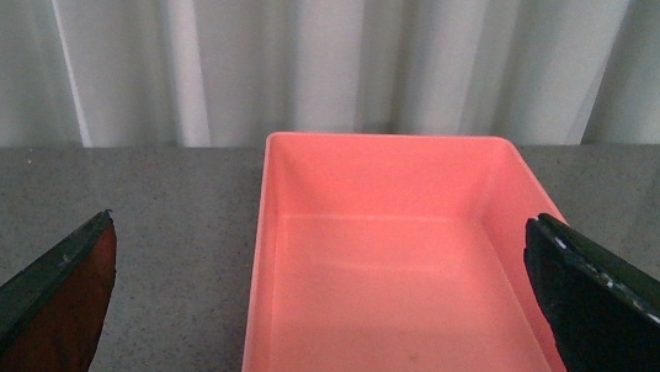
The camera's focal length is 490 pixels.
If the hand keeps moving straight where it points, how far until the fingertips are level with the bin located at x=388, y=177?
About 34.4 cm.
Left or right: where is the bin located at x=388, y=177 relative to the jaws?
Looks like right.
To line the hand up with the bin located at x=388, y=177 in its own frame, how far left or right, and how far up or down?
It's 11.5 cm right and 24.8 cm down.
